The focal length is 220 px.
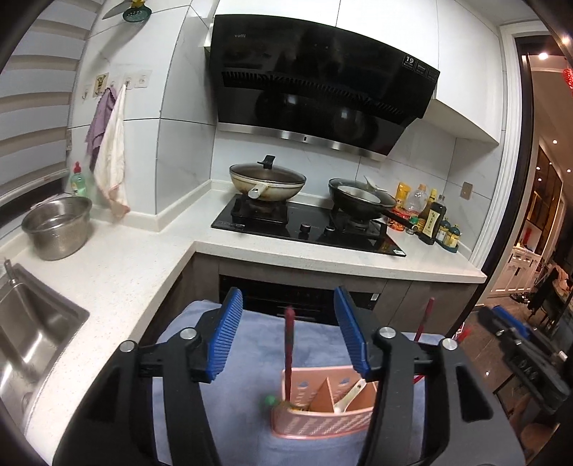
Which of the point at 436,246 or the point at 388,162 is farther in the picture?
the point at 388,162

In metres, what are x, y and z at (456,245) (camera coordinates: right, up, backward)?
(0.955, -0.069, -0.976)

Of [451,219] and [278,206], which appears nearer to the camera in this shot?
[278,206]

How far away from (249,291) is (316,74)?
2.745 ft

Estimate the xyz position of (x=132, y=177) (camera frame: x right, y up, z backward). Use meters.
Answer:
(-0.490, 0.175, -0.558)

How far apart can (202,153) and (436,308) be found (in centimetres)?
133.1

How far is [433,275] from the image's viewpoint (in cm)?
72.6

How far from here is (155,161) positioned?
549mm

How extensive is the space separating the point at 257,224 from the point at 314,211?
1.217ft

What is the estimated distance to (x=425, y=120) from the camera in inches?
39.73

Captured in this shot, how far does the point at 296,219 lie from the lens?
950mm

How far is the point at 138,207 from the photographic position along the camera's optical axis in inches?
23.65

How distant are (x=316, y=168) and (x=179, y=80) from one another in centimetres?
81.6

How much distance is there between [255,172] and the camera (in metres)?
0.832

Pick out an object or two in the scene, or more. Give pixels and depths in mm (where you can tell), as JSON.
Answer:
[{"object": "blue-grey cloth", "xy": [247, 354], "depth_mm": 380}, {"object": "sink", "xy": [32, 333]}, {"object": "dark red chopstick", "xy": [288, 344]}, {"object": "white L-shaped counter", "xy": [107, 272], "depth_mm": 404}, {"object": "black hob", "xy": [307, 229], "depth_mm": 810}, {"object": "steel pot", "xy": [57, 225]}]

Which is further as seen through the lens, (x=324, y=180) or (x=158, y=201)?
(x=324, y=180)

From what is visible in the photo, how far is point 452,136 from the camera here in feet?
3.425

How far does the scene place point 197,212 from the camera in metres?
0.840
